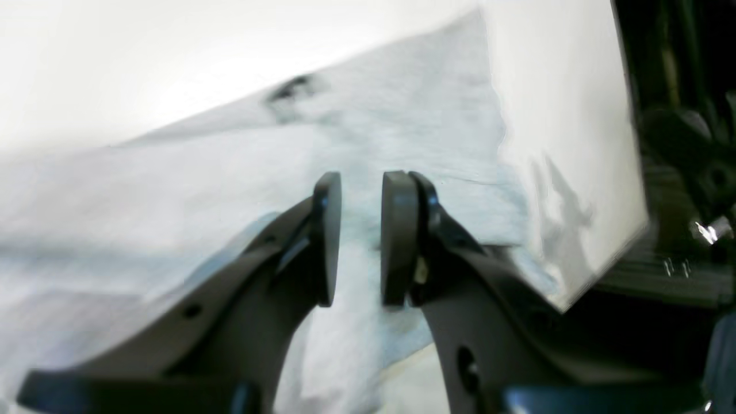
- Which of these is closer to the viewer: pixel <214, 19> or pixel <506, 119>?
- Pixel <214, 19>, it seems.
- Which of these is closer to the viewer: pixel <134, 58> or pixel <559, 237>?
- Pixel <134, 58>, it seems.
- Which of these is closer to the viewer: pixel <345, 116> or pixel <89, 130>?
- Pixel <89, 130>, it seems.
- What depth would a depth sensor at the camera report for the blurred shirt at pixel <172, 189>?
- Depth: 17 centimetres.
